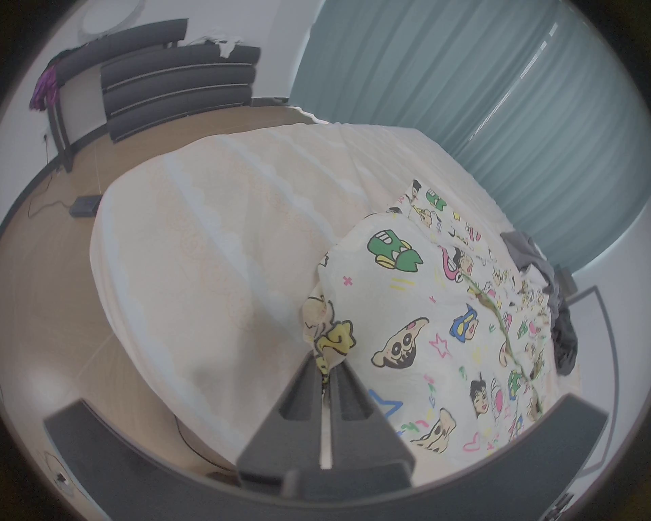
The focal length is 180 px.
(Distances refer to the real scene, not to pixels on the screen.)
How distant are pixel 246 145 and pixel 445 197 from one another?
402mm

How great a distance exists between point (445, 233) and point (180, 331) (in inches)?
13.07

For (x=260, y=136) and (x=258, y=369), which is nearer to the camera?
(x=258, y=369)

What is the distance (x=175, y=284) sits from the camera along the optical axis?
0.086 meters

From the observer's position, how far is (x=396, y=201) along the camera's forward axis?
0.226 m

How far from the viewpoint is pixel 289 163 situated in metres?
0.186

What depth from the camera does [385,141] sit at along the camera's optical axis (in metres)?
0.396

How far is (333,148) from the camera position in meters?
0.246

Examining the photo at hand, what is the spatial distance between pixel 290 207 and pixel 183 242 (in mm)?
90

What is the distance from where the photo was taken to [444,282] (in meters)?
0.140

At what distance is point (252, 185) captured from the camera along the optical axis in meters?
0.147

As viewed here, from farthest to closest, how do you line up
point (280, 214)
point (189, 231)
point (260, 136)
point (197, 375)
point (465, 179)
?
point (465, 179) → point (260, 136) → point (280, 214) → point (189, 231) → point (197, 375)

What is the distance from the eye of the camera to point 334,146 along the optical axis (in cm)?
25.3

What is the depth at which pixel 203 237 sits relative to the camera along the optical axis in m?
0.106

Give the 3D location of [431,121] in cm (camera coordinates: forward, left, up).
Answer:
(98.1, -81.0, 105.1)

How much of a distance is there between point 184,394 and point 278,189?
6.68 inches

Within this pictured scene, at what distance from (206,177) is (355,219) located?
5.82 inches

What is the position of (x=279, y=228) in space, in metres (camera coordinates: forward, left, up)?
(0.132, 0.035, 0.025)

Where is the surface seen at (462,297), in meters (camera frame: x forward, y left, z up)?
(0.142, -0.135, -0.036)

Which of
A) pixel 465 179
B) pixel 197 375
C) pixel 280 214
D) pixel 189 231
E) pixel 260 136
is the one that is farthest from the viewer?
pixel 465 179

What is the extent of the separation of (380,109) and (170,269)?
1.745 meters

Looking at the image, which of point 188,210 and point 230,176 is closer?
point 188,210

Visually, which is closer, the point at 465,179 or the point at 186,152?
the point at 186,152
